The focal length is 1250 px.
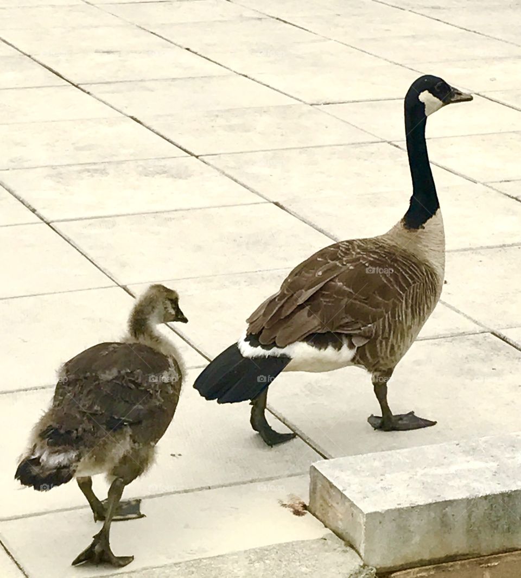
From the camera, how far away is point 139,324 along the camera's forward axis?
5.83m

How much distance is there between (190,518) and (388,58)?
1003 centimetres

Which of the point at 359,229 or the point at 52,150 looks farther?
the point at 52,150

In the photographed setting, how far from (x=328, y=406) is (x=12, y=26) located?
35.5ft

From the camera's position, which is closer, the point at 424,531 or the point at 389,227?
the point at 424,531

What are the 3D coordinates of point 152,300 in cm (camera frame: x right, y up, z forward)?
(-51, -6, 590)

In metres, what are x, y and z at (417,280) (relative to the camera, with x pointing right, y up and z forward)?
(0.80, 0.04, 6.34)

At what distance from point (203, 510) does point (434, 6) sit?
44.4 feet

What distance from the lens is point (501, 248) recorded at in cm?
925

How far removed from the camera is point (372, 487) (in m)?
5.48

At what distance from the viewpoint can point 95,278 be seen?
848 centimetres

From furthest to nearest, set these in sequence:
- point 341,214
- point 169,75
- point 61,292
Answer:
1. point 169,75
2. point 341,214
3. point 61,292

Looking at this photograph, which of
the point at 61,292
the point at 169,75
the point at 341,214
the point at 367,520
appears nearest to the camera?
the point at 367,520

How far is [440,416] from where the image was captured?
6812 mm

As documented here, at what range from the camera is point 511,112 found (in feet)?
41.6

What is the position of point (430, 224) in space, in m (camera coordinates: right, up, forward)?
(0.92, 0.35, 6.74)

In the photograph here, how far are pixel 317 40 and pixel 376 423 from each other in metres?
9.77

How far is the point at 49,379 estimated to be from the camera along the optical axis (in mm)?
7000

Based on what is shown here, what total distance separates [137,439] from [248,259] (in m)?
3.82

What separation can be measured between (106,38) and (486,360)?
9.39 m

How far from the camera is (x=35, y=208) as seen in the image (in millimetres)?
9805

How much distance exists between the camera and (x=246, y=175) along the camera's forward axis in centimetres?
1073

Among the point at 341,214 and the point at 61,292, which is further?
the point at 341,214
